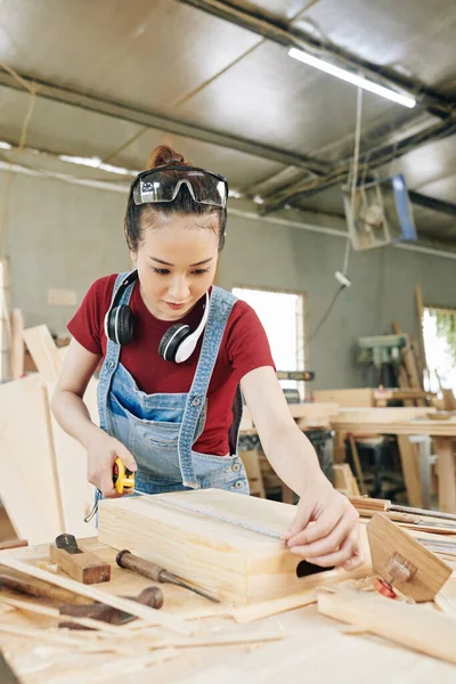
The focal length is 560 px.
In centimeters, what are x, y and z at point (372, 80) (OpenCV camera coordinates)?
(133, -241, 518)

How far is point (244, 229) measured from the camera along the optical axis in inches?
316

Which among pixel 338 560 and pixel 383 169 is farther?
pixel 383 169

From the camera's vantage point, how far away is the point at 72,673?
0.65 m

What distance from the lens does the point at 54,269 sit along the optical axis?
6344mm

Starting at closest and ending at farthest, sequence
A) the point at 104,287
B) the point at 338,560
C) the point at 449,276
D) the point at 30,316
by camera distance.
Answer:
the point at 338,560, the point at 104,287, the point at 30,316, the point at 449,276

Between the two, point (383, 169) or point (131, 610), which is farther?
point (383, 169)

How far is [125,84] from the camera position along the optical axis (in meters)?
5.13

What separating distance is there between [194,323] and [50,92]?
4.47m

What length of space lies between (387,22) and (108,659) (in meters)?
4.99

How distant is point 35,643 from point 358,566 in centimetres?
55

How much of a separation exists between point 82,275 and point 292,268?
3.27m

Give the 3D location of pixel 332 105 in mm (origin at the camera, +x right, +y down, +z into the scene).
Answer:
(1043, -2366, 5629)

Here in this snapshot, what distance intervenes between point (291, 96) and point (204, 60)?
1001mm

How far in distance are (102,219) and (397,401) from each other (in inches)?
185

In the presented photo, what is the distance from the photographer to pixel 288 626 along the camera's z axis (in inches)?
31.4

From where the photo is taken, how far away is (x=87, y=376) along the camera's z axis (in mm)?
1654

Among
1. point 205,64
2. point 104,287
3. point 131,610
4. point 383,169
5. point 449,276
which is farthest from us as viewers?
point 449,276

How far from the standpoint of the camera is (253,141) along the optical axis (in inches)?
251

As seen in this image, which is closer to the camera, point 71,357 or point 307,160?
point 71,357

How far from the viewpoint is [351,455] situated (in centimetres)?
671

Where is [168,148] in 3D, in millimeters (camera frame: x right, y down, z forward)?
(-161, -520, 1516)

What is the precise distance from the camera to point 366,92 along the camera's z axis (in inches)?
214
